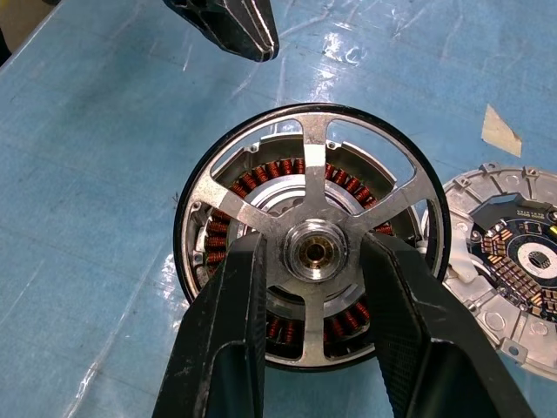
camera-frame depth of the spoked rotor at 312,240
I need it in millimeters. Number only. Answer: 98
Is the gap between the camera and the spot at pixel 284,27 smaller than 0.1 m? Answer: Nope.
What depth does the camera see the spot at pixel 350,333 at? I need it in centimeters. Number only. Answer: 11
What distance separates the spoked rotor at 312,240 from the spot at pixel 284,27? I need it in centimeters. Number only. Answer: 17
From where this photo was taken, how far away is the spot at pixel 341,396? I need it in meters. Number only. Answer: 0.15
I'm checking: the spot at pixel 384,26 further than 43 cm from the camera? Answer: Nope.
